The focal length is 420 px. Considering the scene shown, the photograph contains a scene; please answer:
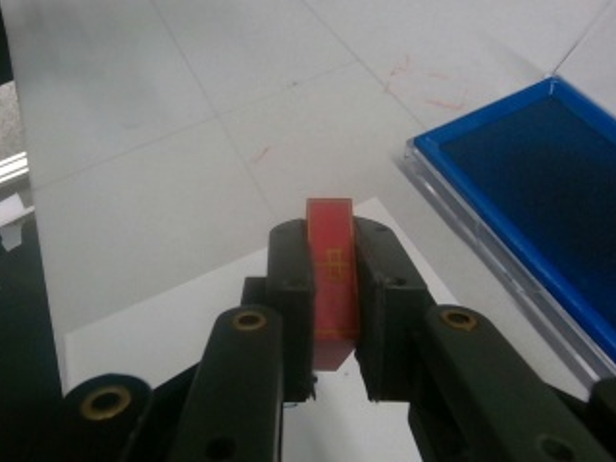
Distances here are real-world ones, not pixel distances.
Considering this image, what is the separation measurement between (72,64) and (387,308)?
28.6 centimetres

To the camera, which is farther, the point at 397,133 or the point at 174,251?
the point at 397,133

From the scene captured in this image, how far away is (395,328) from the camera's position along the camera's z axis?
76 mm

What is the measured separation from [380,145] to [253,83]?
88 mm

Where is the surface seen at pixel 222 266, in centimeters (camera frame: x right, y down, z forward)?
(-3.8, 1.6, 18.5)

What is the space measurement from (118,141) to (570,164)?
0.224 m

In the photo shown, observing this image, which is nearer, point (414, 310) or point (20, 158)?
point (414, 310)

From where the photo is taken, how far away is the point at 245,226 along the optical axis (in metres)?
0.195

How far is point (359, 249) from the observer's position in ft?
0.302

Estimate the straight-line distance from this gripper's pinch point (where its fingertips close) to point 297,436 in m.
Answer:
0.075

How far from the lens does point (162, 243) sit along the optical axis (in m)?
0.193

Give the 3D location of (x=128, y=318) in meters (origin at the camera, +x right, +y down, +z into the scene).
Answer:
(-0.076, 0.037, 0.174)

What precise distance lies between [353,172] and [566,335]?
111 millimetres

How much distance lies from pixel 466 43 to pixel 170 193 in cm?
19.5

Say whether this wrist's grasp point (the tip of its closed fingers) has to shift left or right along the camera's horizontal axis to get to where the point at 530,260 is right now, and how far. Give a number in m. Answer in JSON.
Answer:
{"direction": "right", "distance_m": 0.079}

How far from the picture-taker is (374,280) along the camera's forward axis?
79mm

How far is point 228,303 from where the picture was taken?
17.5 centimetres

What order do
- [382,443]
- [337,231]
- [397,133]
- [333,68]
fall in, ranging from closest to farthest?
1. [337,231]
2. [382,443]
3. [397,133]
4. [333,68]

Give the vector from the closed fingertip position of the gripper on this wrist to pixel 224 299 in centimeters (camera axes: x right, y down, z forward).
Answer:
(-3.9, 2.3, 6.3)

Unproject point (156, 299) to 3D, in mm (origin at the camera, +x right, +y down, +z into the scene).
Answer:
(-65, 30, 178)

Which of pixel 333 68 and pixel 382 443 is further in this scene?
pixel 333 68

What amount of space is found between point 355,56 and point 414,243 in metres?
0.132

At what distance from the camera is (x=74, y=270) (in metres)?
0.188

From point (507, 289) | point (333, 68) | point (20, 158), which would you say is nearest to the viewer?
point (507, 289)

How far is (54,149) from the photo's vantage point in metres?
0.229

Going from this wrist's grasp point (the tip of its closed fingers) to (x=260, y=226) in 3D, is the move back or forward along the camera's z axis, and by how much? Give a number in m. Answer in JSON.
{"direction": "forward", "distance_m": 0.082}

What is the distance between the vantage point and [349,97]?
236mm
